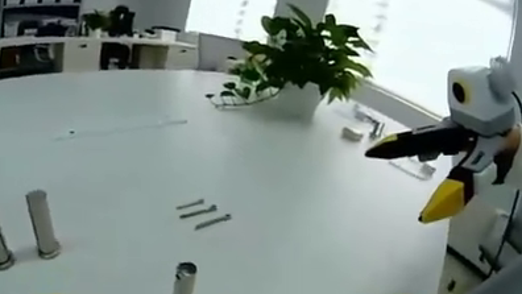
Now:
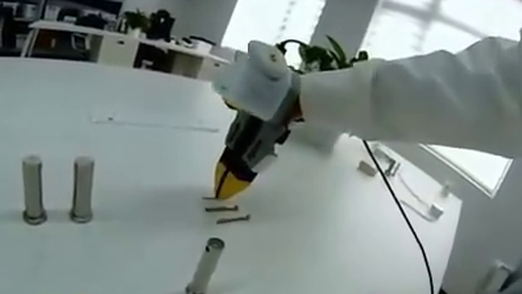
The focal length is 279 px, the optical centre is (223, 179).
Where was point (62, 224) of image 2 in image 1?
[30, 264]
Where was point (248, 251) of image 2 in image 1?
[231, 255]
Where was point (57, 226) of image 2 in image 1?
[25, 266]
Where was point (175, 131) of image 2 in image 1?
[142, 131]
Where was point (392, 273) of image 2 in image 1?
[392, 248]
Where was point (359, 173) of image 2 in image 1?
[343, 141]
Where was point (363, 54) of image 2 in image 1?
[329, 17]
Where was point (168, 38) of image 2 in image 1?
[130, 33]
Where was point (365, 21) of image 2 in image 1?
out of view
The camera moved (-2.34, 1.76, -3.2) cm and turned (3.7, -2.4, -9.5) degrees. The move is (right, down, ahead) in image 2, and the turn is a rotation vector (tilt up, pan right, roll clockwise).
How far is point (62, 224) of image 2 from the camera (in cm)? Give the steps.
Match in image 1: (30, 264)
Lens distortion: too large to triangulate
Depth: about 24.3 cm
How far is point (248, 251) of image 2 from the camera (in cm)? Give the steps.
Match in image 1: (231, 255)
Lens distortion: small
Without the rotation = (231, 255) rotated by (-3.7, 2.4, 9.5) degrees = (228, 276)
Shift in y = 276 - 251 = 25 px
Pixels from centre = 276 - 179 = 97 px
Depth = (focal length * move down - pixels from centre * move ahead) / shift = (279 * 1.76 - 97 * (-3.2)) / 25 = (491.04 - (-310.4)) / 25 = 801.44 / 25 = 32.1 cm
